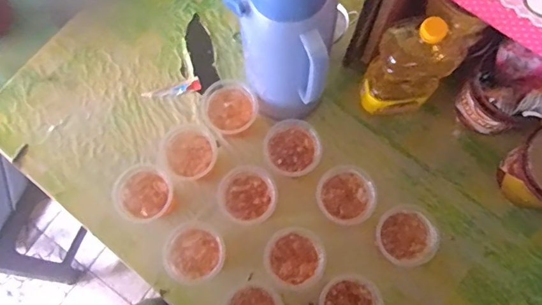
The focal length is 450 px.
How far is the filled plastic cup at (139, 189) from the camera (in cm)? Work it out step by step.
Endpoints: (112, 193), (173, 193)
Actual size ~ 10.0 cm
Size in pixels = 173 - 112 = 61 px
Depth = focal length * actual size / size in pixels = 450 * 10.0 / 61 = 73.8 cm
